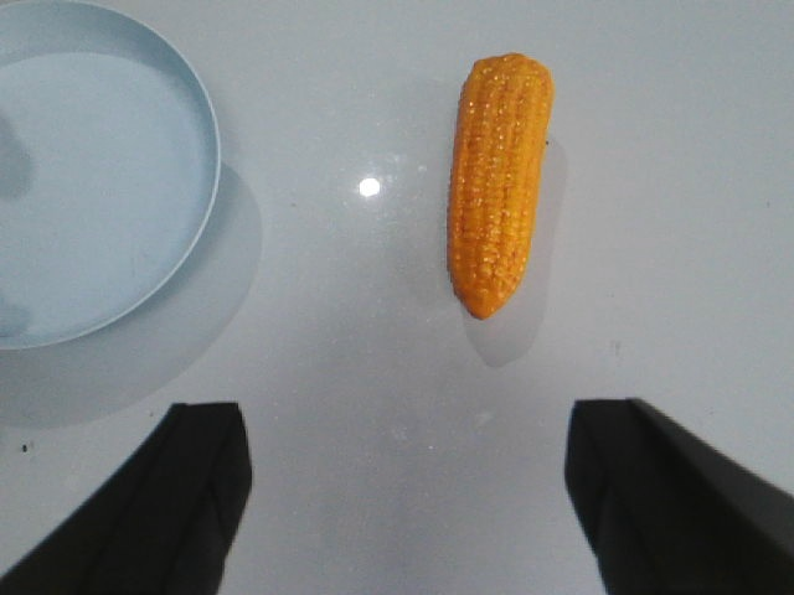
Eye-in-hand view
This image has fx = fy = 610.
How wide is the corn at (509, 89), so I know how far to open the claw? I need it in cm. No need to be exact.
4 centimetres
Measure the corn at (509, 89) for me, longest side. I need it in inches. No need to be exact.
5 inches
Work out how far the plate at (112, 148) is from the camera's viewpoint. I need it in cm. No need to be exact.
36 centimetres
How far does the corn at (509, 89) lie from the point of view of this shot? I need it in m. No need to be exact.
0.29 metres
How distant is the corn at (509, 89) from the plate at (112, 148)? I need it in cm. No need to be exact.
23 centimetres
